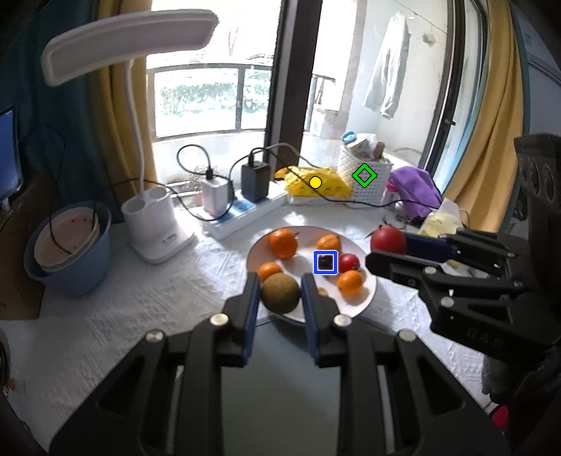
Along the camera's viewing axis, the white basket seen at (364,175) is 412 mm out.
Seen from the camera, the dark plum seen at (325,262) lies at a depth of 287 mm.
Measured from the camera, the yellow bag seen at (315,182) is 413 mm away.
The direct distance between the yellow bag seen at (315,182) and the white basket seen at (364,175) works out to 107 mm.
